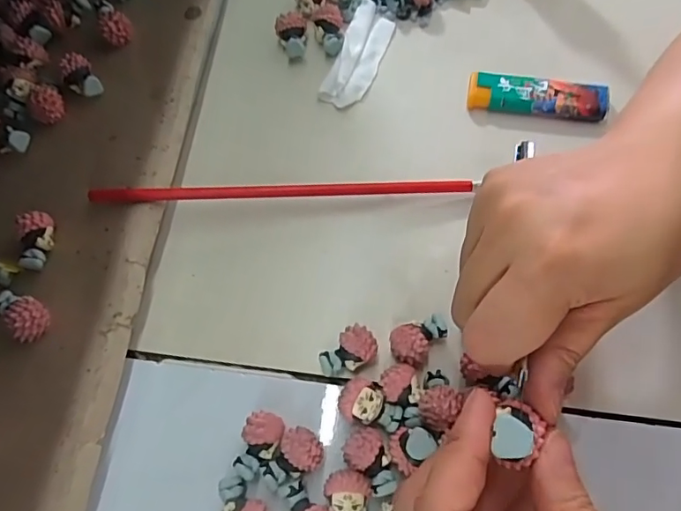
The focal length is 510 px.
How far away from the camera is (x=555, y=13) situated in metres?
0.335

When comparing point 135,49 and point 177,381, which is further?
point 135,49

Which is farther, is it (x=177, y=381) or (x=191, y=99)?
(x=191, y=99)

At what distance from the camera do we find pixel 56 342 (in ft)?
0.825

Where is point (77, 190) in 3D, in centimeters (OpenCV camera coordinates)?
(-14.6, -3.6, 28.3)

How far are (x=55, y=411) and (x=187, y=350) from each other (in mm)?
64

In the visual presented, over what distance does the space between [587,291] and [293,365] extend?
0.149 meters

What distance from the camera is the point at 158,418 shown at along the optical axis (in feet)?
0.818

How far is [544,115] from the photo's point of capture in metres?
0.299

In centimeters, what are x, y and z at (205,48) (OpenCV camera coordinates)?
(-8.4, -12.9, 31.9)

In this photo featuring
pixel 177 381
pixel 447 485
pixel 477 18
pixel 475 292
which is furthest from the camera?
pixel 477 18

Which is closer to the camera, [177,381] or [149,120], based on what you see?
[177,381]

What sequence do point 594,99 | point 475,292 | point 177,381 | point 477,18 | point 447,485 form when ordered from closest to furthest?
point 447,485 < point 475,292 < point 177,381 < point 594,99 < point 477,18

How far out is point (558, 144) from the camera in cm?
29.9

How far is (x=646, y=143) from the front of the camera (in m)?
0.194

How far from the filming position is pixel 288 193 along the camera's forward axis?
278mm

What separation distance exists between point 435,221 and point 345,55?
0.401ft

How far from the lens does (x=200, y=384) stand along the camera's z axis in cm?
25.7

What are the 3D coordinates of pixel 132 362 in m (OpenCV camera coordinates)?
(-0.107, 0.055, 0.263)

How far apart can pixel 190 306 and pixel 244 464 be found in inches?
3.46

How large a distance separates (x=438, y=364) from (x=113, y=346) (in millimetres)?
159

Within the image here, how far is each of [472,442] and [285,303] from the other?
0.477ft

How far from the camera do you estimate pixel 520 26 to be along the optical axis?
32.9 cm
